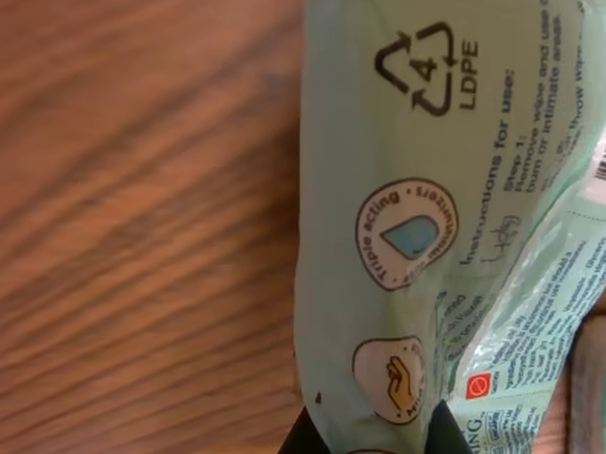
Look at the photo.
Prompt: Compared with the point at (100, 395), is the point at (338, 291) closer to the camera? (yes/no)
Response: yes

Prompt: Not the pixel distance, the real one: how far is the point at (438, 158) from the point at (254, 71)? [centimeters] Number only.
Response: 7.7

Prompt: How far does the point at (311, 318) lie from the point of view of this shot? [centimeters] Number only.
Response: 7.1

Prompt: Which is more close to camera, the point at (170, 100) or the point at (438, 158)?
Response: point at (438, 158)

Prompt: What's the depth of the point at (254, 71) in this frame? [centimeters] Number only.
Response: 12.7

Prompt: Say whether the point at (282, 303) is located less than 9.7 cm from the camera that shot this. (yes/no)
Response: no

